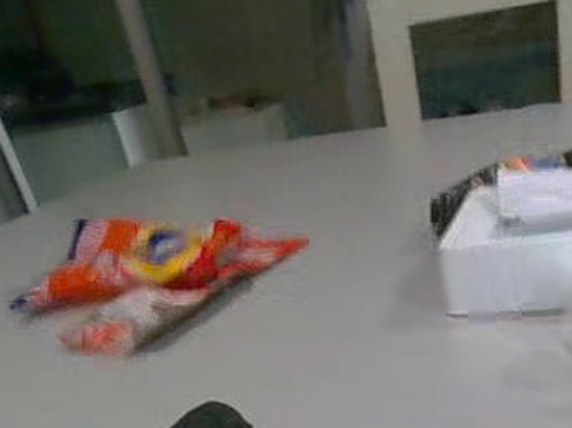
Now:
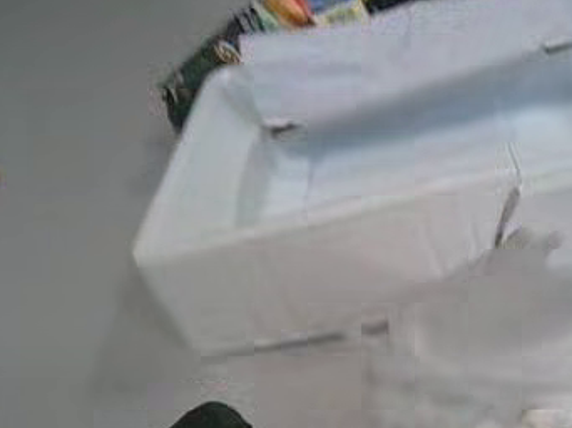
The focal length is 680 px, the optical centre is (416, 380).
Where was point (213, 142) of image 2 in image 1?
[476, 217]
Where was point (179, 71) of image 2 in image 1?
[450, 189]
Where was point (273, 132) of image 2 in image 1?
[505, 223]
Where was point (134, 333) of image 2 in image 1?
[411, 308]
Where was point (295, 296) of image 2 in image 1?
[522, 283]
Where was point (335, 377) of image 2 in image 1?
[536, 329]
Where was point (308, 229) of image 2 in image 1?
[541, 244]
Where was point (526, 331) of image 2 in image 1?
out of view
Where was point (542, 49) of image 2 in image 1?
out of view
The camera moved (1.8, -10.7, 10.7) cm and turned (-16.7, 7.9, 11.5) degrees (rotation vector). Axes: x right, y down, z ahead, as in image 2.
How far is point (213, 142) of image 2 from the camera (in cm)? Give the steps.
In image 1: (476, 217)
Lens distortion: small
Corrected for the turn = (476, 217) rotated by (16.7, -7.9, -11.5) degrees = (324, -15)
Disparity in y = -15 - 142 = -157 px
Pixels from centre = -15 - 380 = -395 px
Depth = (focal length * move down - pixels from centre * move ahead) / disparity = (680 * (-10.7) - (-395) * 10.7) / (-157) = (-7276 - (-4226.5)) / (-157) = -3049.5 / (-157) = 19.4 cm
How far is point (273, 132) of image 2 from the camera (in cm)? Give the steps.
In image 1: (505, 223)
Lens distortion: small
Corrected for the turn = (505, 223) rotated by (16.7, -7.9, -11.5) degrees = (357, -12)
Disparity in y = -12 - 132 = -144 px
Pixels from centre = -12 - 380 = -392 px
Depth = (focal length * move down - pixels from centre * move ahead) / disparity = (680 * (-10.7) - (-392) * 10.7) / (-144) = (-7276 - (-4194.4)) / (-144) = -3081.6 / (-144) = 21.4 cm
